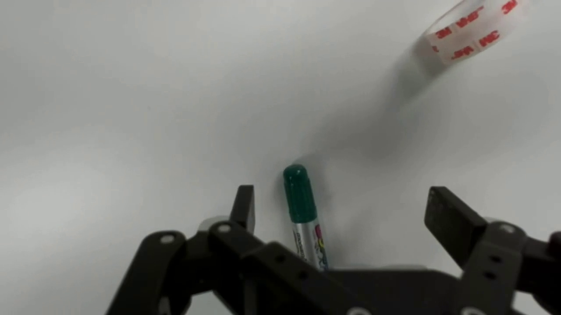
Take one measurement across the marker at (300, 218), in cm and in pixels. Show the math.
True span ≈ 1.6 cm
Endpoints: (291, 220), (317, 215)
Apparent span = sqrt((317 - 291)^2 + (220 - 215)^2) = 26 px
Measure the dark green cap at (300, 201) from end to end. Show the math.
True span ≈ 3.6 cm
Endpoints: (293, 164), (305, 222)
Apparent span = sqrt((305 - 293)^2 + (222 - 164)^2) = 59 px
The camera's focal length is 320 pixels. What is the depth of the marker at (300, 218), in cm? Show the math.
Depth = focal length * true span / apparent span = 320 * 1.6 / 26 = 19.7 cm
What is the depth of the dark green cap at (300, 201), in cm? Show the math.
Depth = focal length * true span / apparent span = 320 * 3.6 / 59 = 19.5 cm
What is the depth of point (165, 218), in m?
0.212
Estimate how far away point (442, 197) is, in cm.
14.5
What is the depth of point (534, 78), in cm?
18.7
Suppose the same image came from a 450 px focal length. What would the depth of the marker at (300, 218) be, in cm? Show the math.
Depth = focal length * true span / apparent span = 450 * 1.6 / 26 = 27.7 cm
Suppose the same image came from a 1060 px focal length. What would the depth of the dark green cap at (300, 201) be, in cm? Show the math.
Depth = focal length * true span / apparent span = 1060 * 3.6 / 59 = 64.7 cm
